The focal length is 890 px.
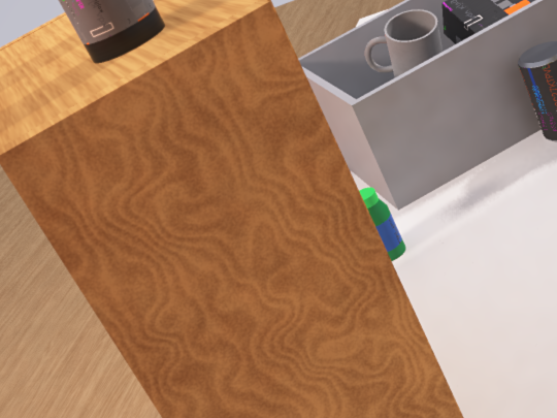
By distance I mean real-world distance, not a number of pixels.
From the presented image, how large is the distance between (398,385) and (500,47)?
0.671 meters

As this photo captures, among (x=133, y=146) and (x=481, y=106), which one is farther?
(x=481, y=106)

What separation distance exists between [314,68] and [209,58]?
91.5 centimetres

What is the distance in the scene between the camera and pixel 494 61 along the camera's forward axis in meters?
1.200

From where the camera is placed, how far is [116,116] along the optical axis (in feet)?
1.731

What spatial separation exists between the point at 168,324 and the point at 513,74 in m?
0.790

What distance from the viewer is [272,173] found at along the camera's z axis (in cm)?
57.6

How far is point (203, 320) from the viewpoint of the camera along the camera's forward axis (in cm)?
58.7

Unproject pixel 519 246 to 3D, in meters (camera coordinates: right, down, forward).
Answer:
(0.280, 0.043, 1.044)

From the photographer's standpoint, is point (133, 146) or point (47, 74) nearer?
point (133, 146)

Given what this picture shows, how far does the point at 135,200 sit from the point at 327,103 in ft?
2.578

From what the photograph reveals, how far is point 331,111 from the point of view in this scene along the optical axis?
1.305m

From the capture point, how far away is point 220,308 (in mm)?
589

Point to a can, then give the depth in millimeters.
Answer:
(555, 91), 1160 millimeters

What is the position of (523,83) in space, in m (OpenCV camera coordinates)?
(0.336, -0.173, 1.223)

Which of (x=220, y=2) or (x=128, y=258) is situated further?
(x=220, y=2)

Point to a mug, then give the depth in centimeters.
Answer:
(408, 50), 127.6 centimeters

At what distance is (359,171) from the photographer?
1.347m

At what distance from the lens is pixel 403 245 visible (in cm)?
113.9
